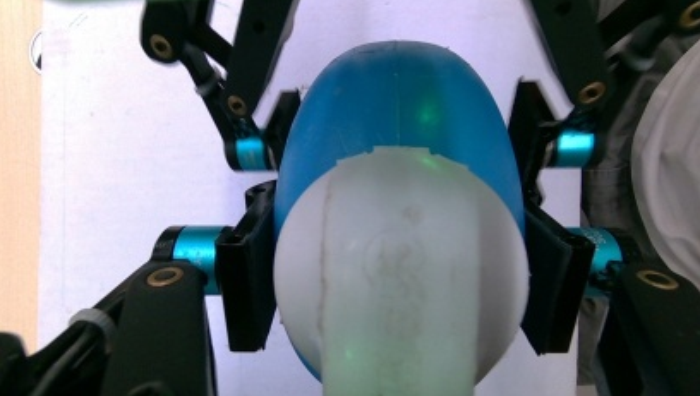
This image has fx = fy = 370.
From this vantage point, how far off is the surface at 280,122? Use a full sentence. -> Looking through the camera, the surface at 280,122 is about 5.4 in away.
From this vantage point, how far off is the bottle @ 393,114? Use a full sentence. -> Looking through the camera, the bottle @ 393,114 is about 3.0 in away.
From this vantage point, how far off is the cap @ 402,276? Use a full sentence. -> Looking through the camera, the cap @ 402,276 is about 2.1 in away.
From this vantage point, how far off is the surface at 589,122? Use a full sentence. -> Looking through the camera, the surface at 589,122 is about 4.6 in away.
From this vantage point, how far off is the surface at 505,318? Use a full sentence. -> Looking through the camera, the surface at 505,318 is about 2.6 in away.
